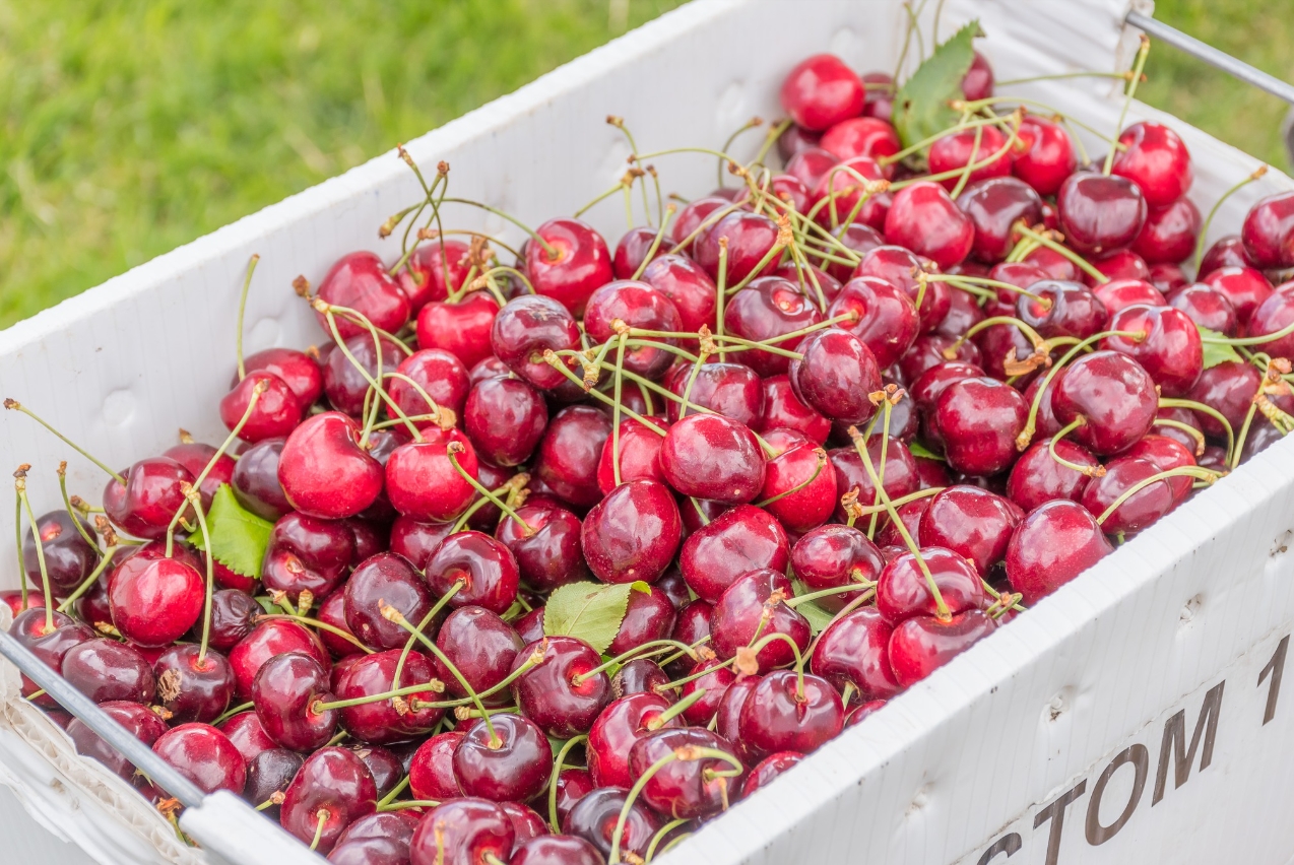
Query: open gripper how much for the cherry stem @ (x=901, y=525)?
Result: 0.2 cm.
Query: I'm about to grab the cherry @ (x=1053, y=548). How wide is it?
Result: 2.4 cm.
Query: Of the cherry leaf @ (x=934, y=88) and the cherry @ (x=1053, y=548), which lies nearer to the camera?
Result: The cherry.
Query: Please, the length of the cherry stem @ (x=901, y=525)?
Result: 4.6 cm.
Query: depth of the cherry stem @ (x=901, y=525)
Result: 46.2 cm.
